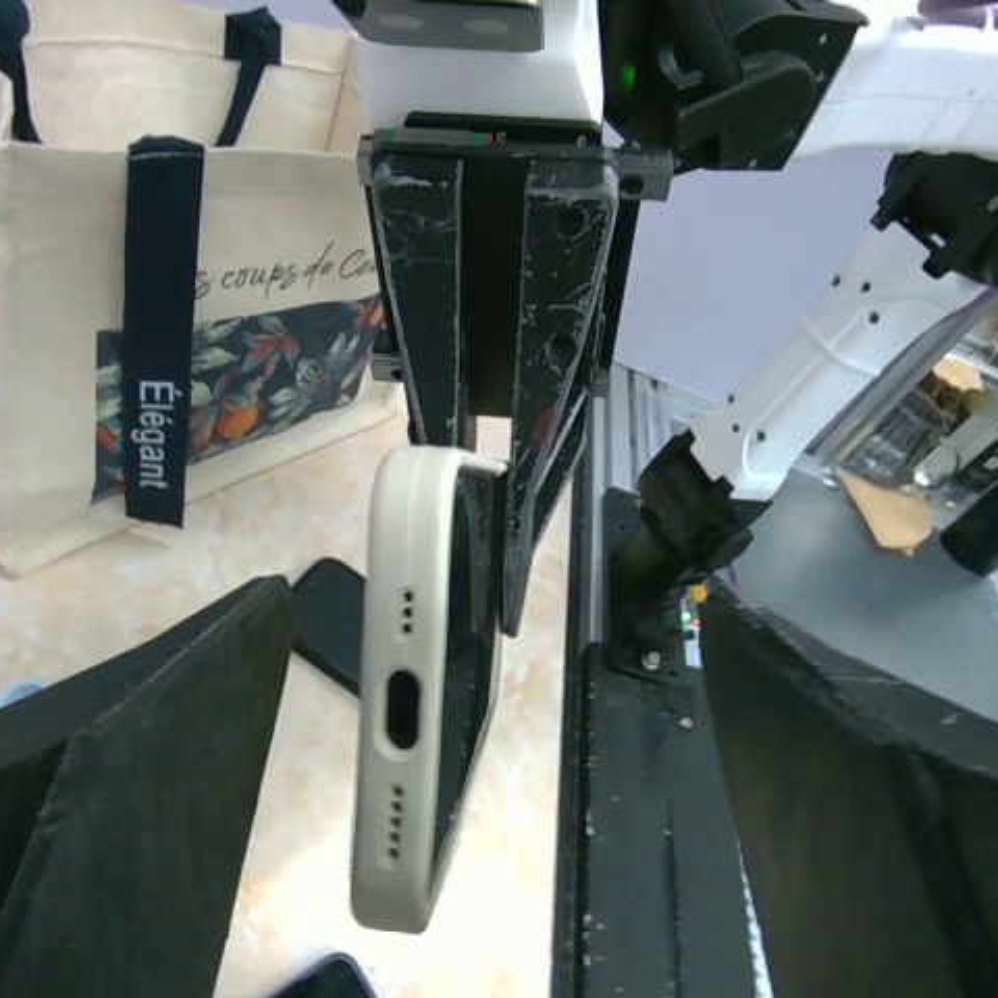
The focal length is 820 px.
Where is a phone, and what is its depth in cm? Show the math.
Location: (429, 597)
Edges: (414, 932), (442, 447)
Span in pixels = √((442 − 414)² + (932 − 447)²) = 486 px
Actual span ≈ 7.3 cm
Depth = focal length × actual span ÷ span in pixels = 820 × 7.3 ÷ 486 = 12.3 cm
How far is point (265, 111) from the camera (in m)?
0.58
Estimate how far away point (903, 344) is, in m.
0.49
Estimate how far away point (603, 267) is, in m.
0.20
